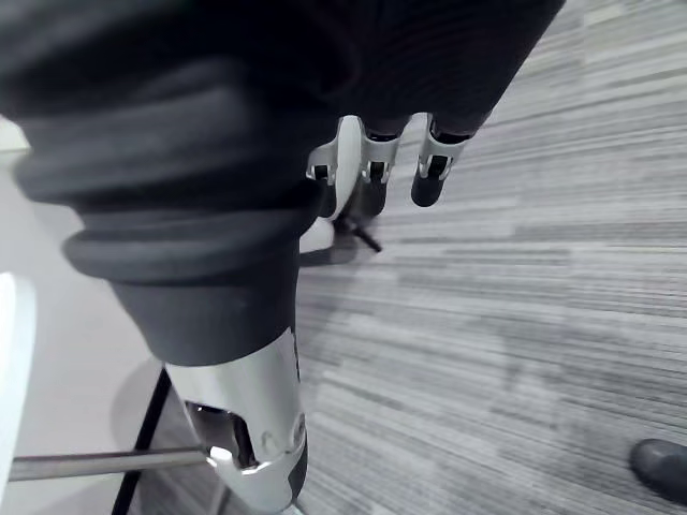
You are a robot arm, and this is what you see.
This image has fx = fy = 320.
If I'm looking through this camera, how far away is pixel column 234, row 354? -> 0.060 m
How far do you reckon pixel column 293, row 290 is from pixel column 620, row 16? -> 1.010 m
Pick the farther one: pixel column 297, row 244 or pixel column 522, row 89. -> Pixel column 522, row 89
Need the farther of pixel column 620, row 16 and pixel column 293, row 290 from the camera. -> Pixel column 620, row 16
Pixel column 527, row 453 is how far from pixel column 234, row 354? -> 0.622 m
What's the extra depth of pixel column 433, row 348 beyond pixel column 527, row 453? -> 0.150 m
If I drew a straight line from pixel column 433, row 348 to pixel column 522, row 89, how long would it be? -> 0.628 m
